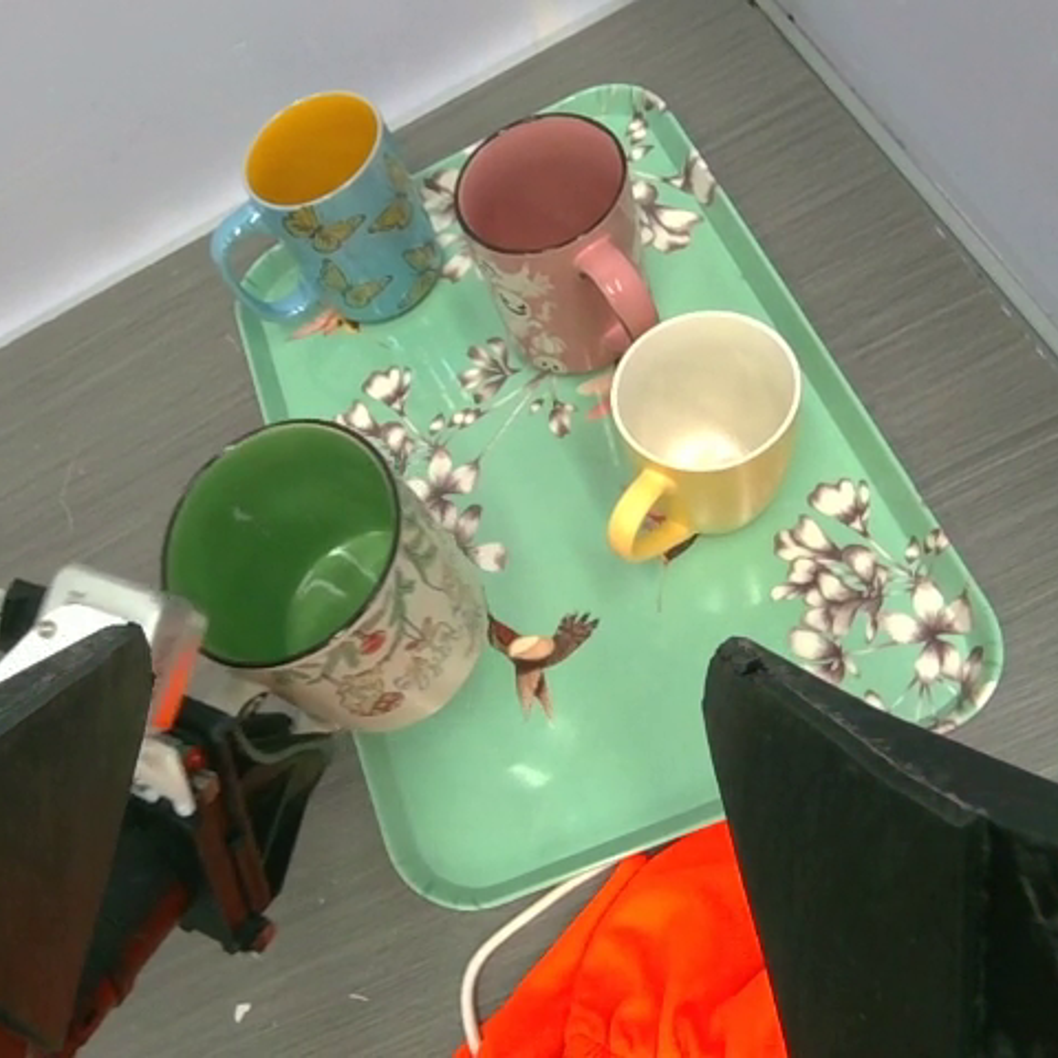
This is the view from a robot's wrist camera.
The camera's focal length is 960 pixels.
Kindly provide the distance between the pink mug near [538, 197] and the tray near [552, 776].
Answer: About 0.294m.
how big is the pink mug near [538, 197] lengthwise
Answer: About 0.138m.
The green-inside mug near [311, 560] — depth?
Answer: About 0.445m.
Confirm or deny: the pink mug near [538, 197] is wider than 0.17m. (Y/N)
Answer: N.
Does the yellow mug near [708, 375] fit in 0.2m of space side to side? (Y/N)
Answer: Y.
